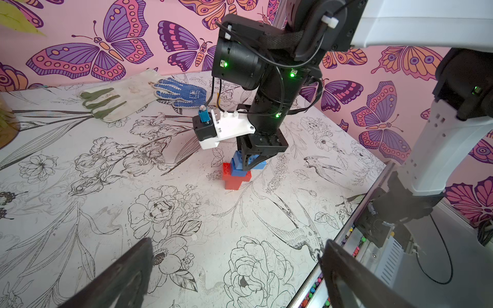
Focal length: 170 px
Prompt: find the forward offset of the red studded bricks from the fingertips along the gripper's axis
Response: about 9.9 inches

Prompt: Relative to the gripper, how far over to the left or right is the red studded bricks?
Response: 0.4 inches left

